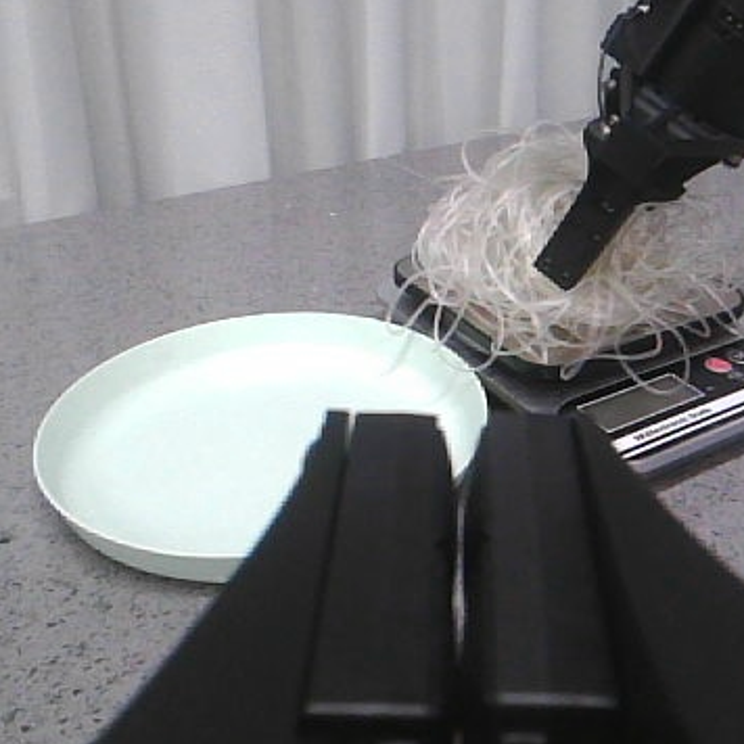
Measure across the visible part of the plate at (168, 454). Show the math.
Actual size ≈ 17.7 cm
Edge pixels: (62, 517), (439, 345)
Size in pixels = sqrt((439 - 62)^2 + (517 - 345)^2) = 414 px
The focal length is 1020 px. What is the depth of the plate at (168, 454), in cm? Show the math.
Distance = focal length * actual size / size in pixels = 1020 * 17.7 / 414 = 43.6 cm
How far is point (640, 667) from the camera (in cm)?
7.3
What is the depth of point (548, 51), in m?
0.93
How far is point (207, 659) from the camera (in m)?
0.07
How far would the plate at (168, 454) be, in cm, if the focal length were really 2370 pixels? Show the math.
Distance = focal length * actual size / size in pixels = 2370 * 17.7 / 414 = 101.3 cm
